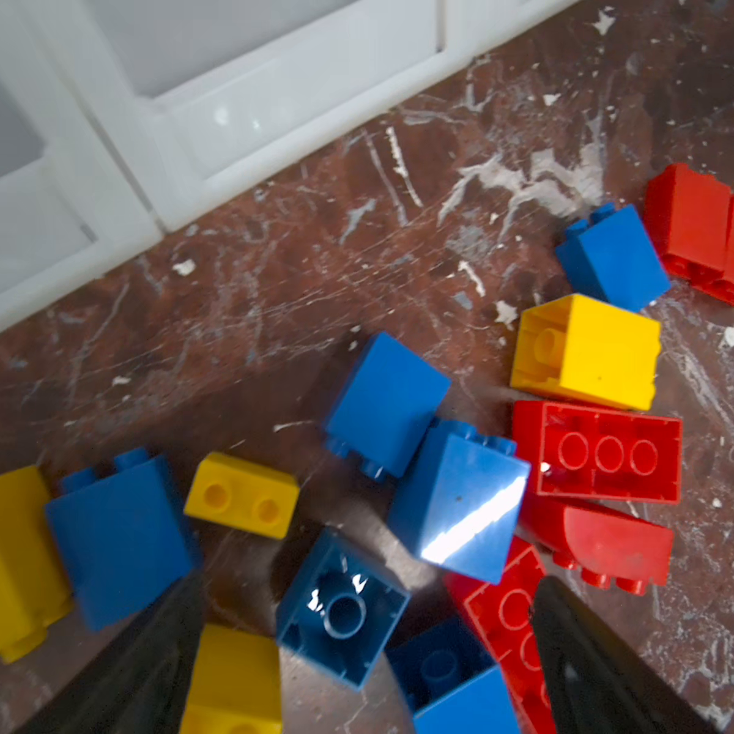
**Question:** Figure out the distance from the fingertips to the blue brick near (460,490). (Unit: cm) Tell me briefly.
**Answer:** Roughly 5 cm.

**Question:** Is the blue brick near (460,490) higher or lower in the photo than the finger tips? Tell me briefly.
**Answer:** The blue brick near (460,490) is higher in the photo.

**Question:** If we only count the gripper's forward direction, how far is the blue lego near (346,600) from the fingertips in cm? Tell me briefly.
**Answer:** Looks like 3 cm.

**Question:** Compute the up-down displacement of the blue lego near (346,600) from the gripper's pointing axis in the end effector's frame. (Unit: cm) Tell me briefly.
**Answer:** Approximately 4 cm down.

